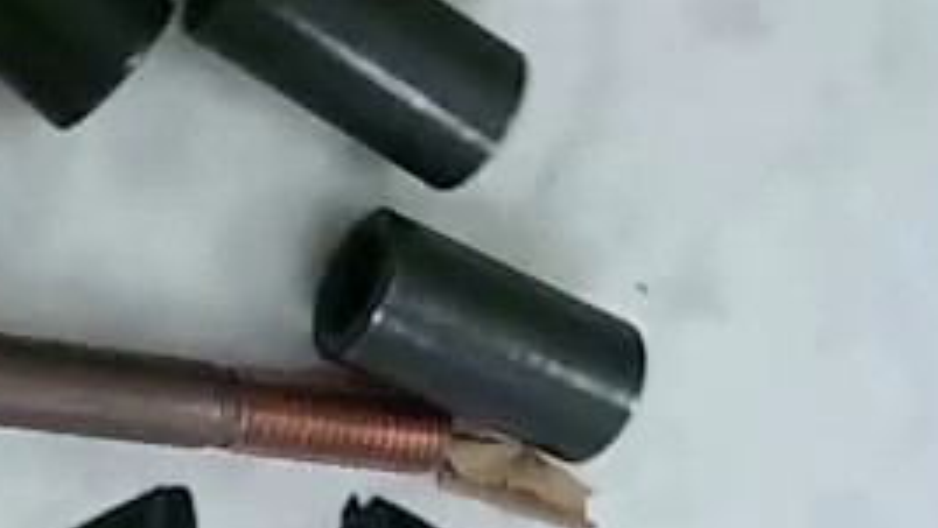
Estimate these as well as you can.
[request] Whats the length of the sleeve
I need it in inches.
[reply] 1.5 inches, roughly.
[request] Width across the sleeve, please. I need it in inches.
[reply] Roughly 0.7 inches.
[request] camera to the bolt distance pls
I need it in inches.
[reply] Somewhere near 6.6 inches.
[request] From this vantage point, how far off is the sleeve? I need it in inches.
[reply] The camera is 6.9 inches from the sleeve.
